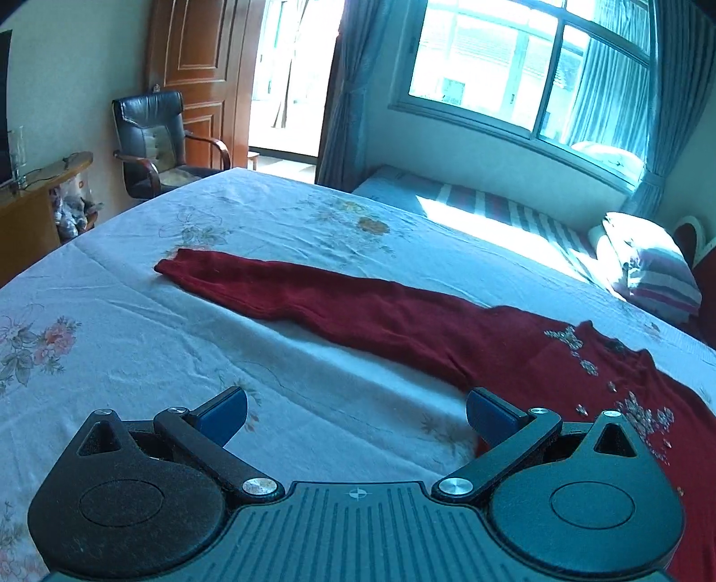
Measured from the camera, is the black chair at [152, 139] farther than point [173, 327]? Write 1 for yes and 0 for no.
1
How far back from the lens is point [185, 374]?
23.5 centimetres.
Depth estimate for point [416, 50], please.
155.9 centimetres.
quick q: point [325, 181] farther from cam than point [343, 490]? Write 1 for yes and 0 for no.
1
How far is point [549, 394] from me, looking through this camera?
26.3 centimetres.
